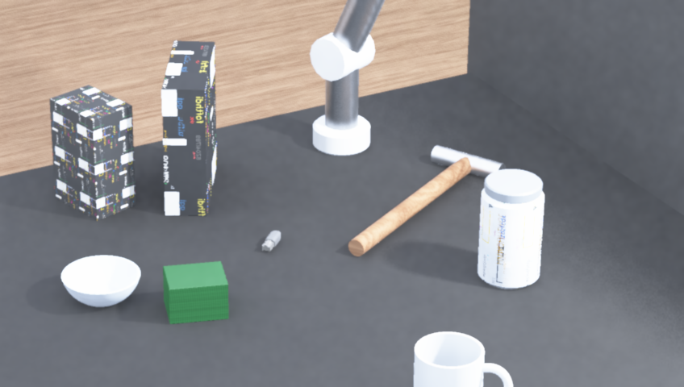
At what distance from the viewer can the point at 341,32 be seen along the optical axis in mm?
3048

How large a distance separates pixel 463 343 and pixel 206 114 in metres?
0.588

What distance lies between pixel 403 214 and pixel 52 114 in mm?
507

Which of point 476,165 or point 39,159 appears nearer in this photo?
point 476,165

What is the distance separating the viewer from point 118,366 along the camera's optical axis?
8.515 ft

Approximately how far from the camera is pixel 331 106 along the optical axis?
3.114 m

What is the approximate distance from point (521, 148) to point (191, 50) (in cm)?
53.2

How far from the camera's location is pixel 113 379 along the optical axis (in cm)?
256.9

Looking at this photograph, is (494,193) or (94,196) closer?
(494,193)

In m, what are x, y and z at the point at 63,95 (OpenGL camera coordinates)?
(-0.388, 0.136, -2.932)

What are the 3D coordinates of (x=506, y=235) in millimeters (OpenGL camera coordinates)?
(214, -54, -2736)

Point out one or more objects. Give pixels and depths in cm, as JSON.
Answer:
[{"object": "bowl", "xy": [101, 280], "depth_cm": 276.9}]

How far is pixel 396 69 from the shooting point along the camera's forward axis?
4950mm

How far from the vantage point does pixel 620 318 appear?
2714 millimetres

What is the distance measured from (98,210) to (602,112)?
755mm

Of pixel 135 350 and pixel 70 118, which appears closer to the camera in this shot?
pixel 135 350

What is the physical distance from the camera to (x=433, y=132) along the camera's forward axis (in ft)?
10.515

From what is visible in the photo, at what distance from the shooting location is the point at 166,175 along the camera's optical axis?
292.3 cm
